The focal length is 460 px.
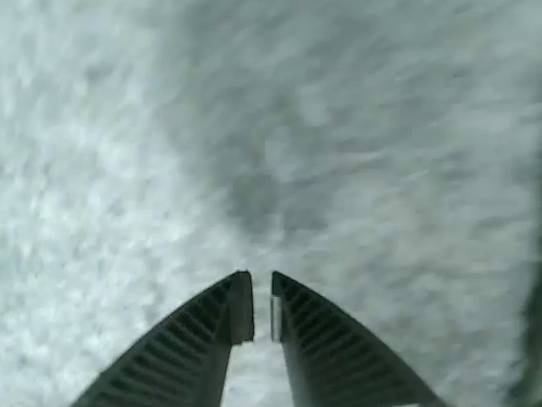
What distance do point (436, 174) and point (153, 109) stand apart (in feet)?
0.319

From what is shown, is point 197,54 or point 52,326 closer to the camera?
point 197,54

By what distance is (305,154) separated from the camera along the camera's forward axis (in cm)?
15.6

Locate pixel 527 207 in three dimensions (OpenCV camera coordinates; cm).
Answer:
(9.1, 0.1, 16.6)

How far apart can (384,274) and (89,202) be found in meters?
0.115

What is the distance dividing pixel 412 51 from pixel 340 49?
2.1 cm

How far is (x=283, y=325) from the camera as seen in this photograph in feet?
0.388

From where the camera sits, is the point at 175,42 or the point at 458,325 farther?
the point at 458,325

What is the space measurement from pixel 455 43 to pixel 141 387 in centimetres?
12.3

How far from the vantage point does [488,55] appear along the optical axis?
0.452 ft

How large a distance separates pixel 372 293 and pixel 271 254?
0.151 feet

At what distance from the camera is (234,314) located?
0.392 ft

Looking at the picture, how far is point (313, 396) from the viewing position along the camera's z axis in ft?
0.290

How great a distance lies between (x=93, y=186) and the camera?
164 mm

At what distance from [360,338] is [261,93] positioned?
0.264 ft

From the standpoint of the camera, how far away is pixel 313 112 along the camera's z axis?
0.148 m

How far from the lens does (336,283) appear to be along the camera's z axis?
0.187 metres

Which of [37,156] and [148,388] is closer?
[148,388]

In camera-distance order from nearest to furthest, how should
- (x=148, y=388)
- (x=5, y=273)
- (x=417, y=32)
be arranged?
(x=148, y=388) → (x=417, y=32) → (x=5, y=273)

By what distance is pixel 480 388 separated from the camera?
0.221 meters

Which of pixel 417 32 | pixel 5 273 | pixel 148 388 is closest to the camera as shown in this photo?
pixel 148 388

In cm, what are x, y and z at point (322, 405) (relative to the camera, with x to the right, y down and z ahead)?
(1.0, 3.7, 8.6)

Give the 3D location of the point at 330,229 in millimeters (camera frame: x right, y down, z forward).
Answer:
(22, 10, 173)
